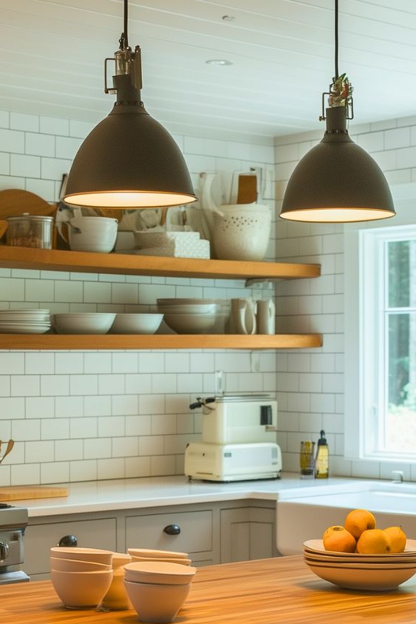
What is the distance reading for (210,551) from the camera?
547 cm

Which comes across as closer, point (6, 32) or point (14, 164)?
point (6, 32)

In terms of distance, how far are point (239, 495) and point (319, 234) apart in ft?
5.33

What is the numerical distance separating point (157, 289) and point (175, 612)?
380 cm

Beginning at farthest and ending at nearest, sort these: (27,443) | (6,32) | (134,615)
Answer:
(27,443), (6,32), (134,615)

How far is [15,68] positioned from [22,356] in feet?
4.45

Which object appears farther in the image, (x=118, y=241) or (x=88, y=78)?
(x=118, y=241)

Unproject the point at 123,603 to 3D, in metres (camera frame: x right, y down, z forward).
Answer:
(-0.19, 0.65, 2.80)

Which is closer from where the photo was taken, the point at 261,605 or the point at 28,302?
the point at 261,605

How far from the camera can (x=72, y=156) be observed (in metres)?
6.00

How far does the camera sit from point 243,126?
6.37m

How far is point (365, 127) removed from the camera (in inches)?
248

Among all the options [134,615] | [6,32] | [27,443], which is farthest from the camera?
[27,443]

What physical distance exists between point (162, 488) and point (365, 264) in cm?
158

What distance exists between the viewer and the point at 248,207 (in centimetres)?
623

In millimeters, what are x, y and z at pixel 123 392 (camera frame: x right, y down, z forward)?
(-407, 384, 6131)

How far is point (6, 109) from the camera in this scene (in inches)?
224

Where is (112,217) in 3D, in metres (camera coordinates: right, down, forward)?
(-0.44, -0.43, 5.92)

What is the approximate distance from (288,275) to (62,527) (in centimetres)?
200

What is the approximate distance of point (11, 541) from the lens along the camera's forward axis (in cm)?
472

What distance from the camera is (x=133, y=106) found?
9.36 ft

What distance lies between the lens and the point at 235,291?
674 cm

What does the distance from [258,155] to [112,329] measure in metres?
1.43
